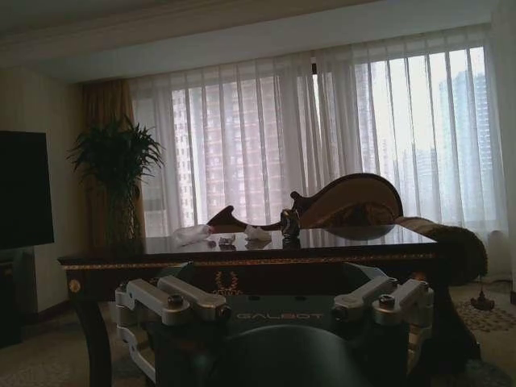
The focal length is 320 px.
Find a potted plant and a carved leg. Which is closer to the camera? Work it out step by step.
Potted plant: pixel (117, 152), depth ~ 255.9 cm
Carved leg: pixel (89, 312), depth ~ 105.4 cm
Compare the depths: 105.4 < 255.9
Closer to the camera: carved leg
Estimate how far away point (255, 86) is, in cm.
316.1
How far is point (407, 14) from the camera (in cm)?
235.3
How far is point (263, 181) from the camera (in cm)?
315.6
